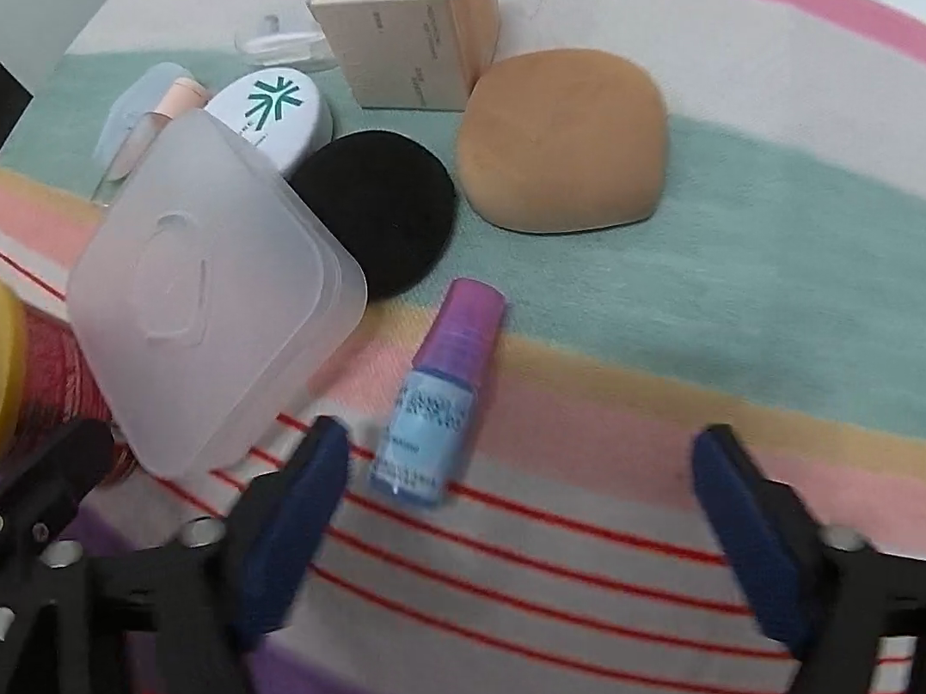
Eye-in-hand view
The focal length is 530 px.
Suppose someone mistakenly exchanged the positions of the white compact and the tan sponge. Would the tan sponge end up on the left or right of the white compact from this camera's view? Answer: Left
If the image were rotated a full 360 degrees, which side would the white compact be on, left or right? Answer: Left
